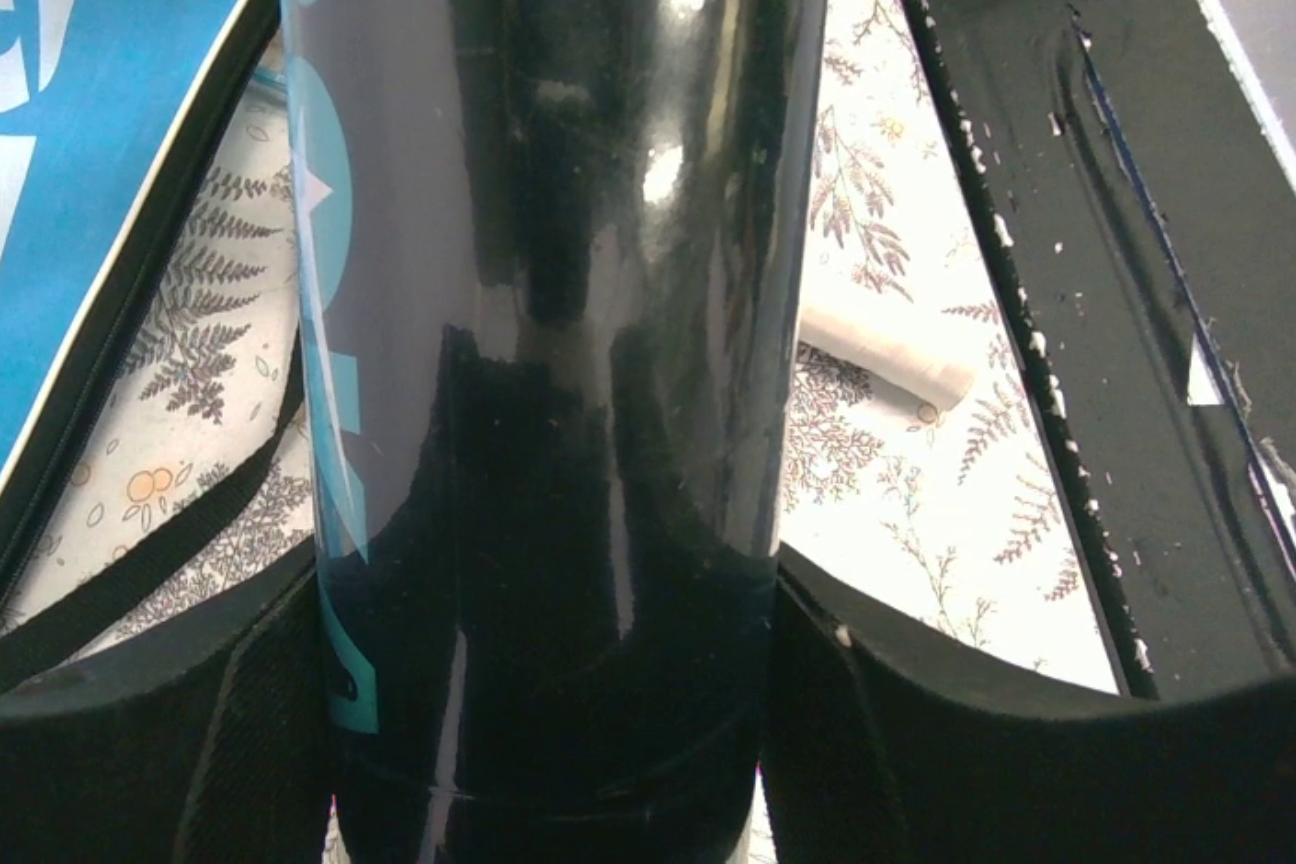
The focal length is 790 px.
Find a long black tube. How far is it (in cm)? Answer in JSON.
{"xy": [552, 133], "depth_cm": 7.4}
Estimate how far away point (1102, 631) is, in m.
0.261
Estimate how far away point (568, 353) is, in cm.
8.0
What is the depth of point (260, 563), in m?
0.272
